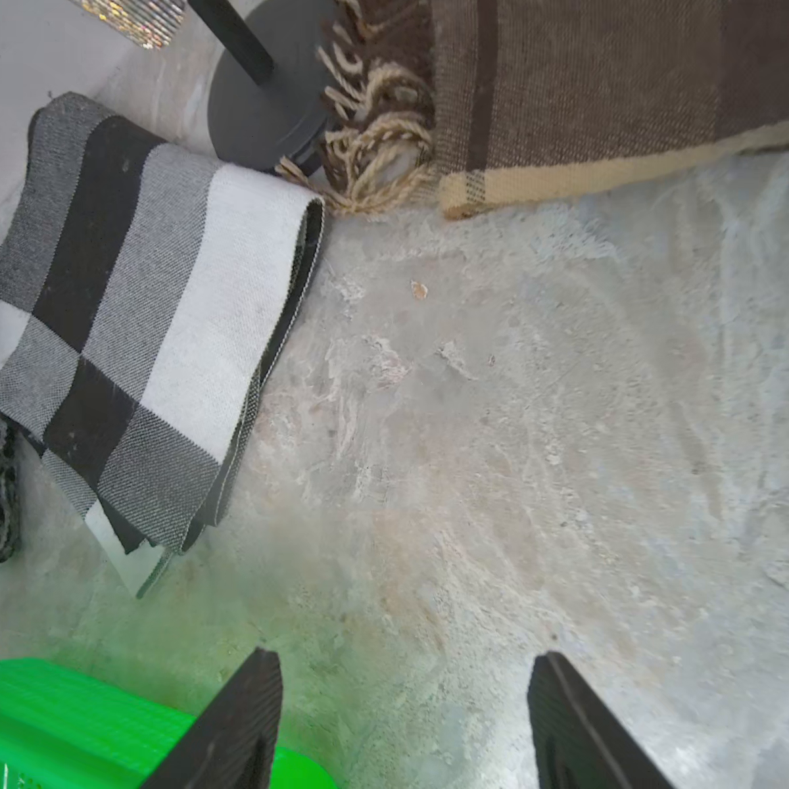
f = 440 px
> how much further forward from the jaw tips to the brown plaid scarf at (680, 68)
approx. 0.148 m
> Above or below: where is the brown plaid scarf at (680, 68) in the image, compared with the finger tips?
above
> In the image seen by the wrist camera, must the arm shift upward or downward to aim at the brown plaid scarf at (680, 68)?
up
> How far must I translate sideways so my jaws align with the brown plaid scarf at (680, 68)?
right 0.104 m
